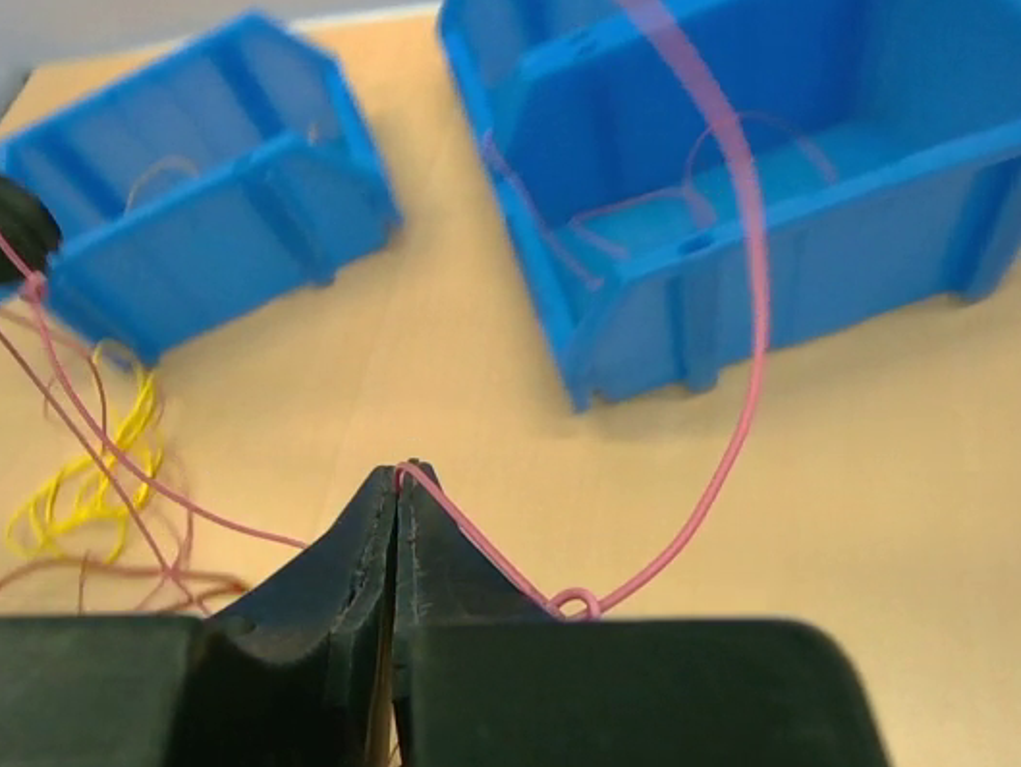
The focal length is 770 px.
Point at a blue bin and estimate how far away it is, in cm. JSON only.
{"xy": [215, 184], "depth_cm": 41.7}
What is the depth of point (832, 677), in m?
0.032
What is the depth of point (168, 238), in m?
0.441
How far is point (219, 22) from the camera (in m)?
0.710
